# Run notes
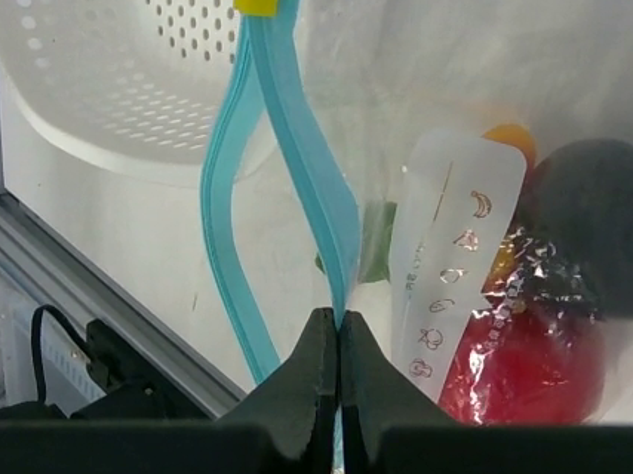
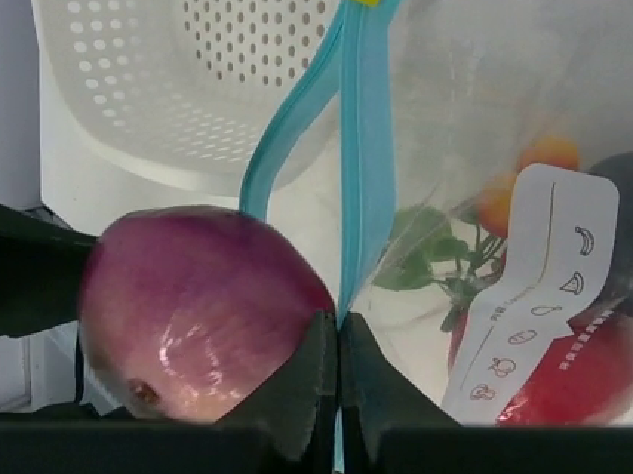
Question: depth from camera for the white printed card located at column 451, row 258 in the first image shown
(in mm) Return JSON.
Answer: {"result_mm": 203}

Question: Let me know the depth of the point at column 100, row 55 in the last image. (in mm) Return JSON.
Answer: {"result_mm": 377}

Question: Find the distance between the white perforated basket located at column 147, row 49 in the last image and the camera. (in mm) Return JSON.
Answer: {"result_mm": 394}

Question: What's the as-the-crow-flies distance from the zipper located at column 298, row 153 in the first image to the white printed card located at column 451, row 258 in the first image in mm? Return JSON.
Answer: {"result_mm": 93}

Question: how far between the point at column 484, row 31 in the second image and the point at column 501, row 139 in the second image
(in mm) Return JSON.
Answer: {"result_mm": 50}

